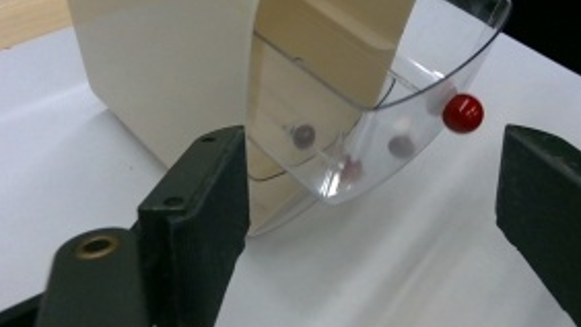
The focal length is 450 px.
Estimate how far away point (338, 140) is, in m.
0.158
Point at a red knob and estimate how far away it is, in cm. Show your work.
Position in the image: (464, 110)
Opposite edges: (449, 128), (477, 100)
Size in the image = sqrt((477 - 449)^2 + (128 - 100)^2) = 40 px
Real size: about 1.6 cm
Distance = focal length * real size / size in the image = 450 * 1.6 / 40 = 18.0 cm
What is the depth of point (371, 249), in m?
0.298
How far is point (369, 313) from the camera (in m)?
0.270
